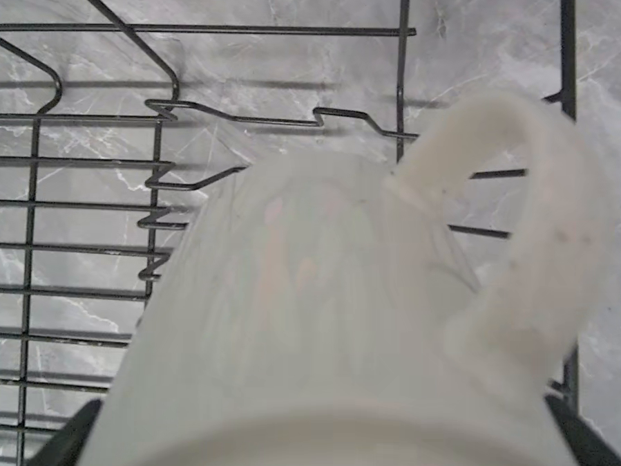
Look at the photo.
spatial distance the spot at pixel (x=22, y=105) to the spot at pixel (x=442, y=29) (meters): 0.283
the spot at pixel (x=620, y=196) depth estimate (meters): 0.280
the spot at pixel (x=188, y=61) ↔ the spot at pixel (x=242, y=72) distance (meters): 0.038
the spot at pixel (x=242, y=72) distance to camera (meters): 0.291
